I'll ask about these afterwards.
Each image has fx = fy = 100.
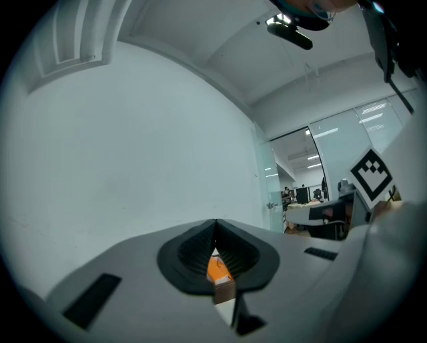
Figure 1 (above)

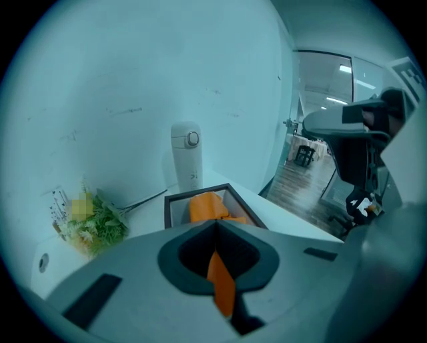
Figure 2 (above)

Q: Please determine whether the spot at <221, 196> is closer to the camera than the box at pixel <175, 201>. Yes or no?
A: No
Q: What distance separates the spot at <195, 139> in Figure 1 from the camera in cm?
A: 70.7
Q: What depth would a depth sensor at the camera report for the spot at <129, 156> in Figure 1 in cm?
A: 39.6
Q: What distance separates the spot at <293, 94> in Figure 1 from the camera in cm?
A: 150.6
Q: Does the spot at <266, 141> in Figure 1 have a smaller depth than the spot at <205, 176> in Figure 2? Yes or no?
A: No
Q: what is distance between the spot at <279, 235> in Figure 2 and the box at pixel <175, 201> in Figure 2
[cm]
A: 15.2
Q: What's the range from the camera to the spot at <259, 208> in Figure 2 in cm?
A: 24.9
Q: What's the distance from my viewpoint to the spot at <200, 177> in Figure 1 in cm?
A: 66.3
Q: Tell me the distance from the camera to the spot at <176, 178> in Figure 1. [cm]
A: 54.9
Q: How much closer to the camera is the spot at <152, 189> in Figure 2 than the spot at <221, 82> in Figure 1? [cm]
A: 127.1
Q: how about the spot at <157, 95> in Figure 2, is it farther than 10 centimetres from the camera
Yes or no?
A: Yes
